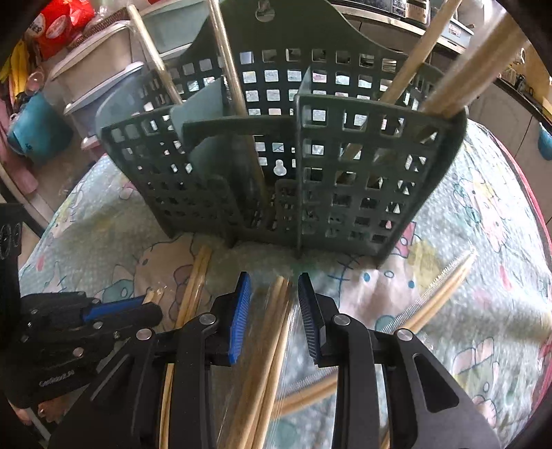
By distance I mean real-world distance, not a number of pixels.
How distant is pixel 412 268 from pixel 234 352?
12.8cm

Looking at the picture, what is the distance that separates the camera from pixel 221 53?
8.9 cm

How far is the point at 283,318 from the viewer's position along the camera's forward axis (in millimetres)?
114

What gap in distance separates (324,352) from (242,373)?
0.066 metres

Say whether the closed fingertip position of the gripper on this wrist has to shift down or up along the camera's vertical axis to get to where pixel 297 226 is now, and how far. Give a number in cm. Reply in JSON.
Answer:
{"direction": "up", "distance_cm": 3.7}

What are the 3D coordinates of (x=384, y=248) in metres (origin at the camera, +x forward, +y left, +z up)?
(0.118, -0.068, -0.013)

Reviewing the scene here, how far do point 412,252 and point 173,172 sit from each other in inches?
6.63

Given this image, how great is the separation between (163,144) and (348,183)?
0.090 meters

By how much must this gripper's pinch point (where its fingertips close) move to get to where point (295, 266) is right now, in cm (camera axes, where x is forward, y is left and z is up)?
(0.8, -1.3, 1.1)

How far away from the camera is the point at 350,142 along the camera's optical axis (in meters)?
0.069

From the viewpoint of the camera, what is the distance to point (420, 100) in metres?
0.073

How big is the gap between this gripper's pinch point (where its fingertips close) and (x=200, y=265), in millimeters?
56

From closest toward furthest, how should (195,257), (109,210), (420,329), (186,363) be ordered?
(186,363), (420,329), (195,257), (109,210)

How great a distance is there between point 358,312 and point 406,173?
3.36 inches

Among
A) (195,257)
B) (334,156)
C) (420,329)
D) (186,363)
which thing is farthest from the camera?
(195,257)

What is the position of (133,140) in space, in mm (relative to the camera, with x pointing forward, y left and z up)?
(87, 75, 46)

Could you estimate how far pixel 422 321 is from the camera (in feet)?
0.336

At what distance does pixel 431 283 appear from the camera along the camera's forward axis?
0.117m

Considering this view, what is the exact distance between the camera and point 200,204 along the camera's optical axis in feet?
0.410

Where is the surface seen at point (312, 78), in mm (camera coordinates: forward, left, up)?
(106, -24, 91)

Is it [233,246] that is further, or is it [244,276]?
[233,246]

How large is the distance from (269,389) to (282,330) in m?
0.037

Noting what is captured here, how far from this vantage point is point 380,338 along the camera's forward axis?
0.226 ft

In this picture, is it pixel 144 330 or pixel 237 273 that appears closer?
pixel 144 330

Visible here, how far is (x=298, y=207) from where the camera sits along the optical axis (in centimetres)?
10.6

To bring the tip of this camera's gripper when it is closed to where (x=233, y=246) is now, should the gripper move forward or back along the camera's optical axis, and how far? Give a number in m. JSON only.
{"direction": "forward", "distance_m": 0.021}

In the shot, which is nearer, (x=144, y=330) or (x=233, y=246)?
(x=144, y=330)
